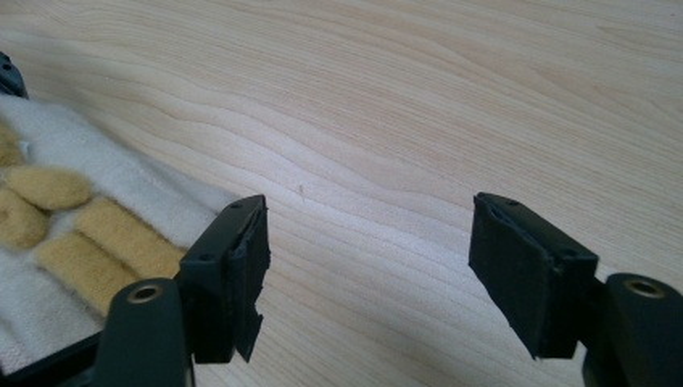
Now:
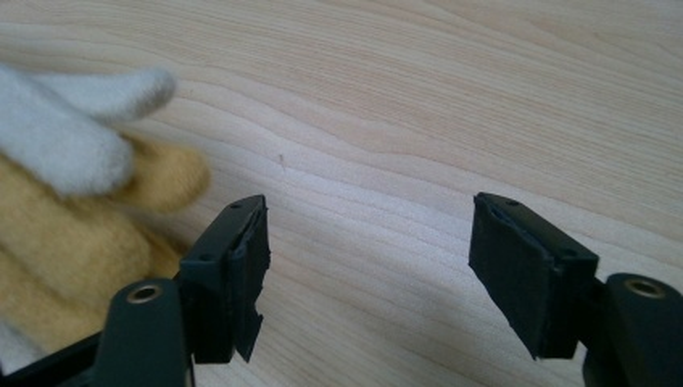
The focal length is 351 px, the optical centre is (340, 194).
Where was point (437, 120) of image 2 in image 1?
[448, 161]
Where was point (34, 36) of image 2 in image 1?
[61, 51]
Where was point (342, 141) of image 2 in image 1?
[358, 176]
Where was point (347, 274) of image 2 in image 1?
[362, 306]
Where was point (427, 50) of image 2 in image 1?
[440, 92]
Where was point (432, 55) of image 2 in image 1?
[444, 97]
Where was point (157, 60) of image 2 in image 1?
[181, 83]
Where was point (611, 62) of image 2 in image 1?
[608, 115]
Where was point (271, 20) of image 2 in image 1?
[292, 51]
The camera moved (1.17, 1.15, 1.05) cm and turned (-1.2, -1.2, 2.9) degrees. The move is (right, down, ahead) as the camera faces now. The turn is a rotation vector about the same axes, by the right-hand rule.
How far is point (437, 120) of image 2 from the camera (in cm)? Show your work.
In image 1: (448, 161)
Lens distortion: small
Corrected for the turn = (448, 161) rotated by (1.2, 1.2, -2.9) degrees = (454, 148)
Disparity in y = 148 - 120 = 28 px
Pixels from centre = 148 - 194 = -46 px
Depth = (focal length * move down - pixels from centre * move ahead) / disparity = (351 * 1.15 - (-46) * 1.05) / 28 = (403.65 - (-48.3)) / 28 = 451.95 / 28 = 16.1 cm
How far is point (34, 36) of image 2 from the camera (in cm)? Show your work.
In image 1: (61, 51)
Lens distortion: small
Corrected for the turn = (61, 51) rotated by (1.2, 1.2, -2.9) degrees = (64, 59)
Disparity in x = 64 - 34 = 30 px
Pixels from centre = 64 - 340 = -276 px
Depth = (focal length * move right - pixels from centre * move ahead) / disparity = (351 * 1.17 - (-276) * 1.05) / 30 = (410.67 - (-289.8)) / 30 = 700.47 / 30 = 23.3 cm
